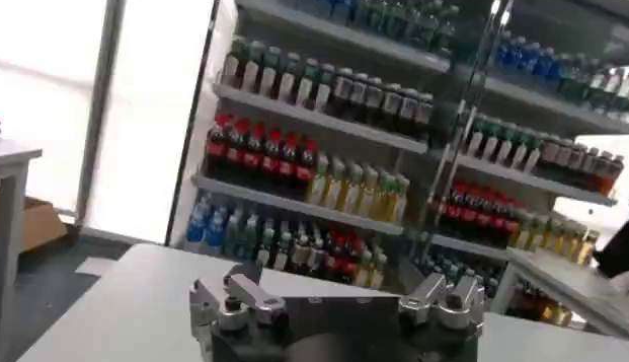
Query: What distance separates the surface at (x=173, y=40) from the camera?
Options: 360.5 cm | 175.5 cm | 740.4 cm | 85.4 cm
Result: 175.5 cm
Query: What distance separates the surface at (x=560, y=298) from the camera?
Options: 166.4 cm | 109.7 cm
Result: 109.7 cm
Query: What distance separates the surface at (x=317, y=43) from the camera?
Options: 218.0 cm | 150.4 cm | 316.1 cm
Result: 150.4 cm
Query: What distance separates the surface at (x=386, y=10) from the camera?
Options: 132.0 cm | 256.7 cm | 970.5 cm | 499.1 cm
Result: 132.0 cm
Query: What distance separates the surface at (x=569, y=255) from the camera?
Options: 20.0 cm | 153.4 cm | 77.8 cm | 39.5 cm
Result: 153.4 cm
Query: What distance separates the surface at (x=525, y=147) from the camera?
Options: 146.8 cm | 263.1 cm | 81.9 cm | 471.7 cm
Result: 146.8 cm
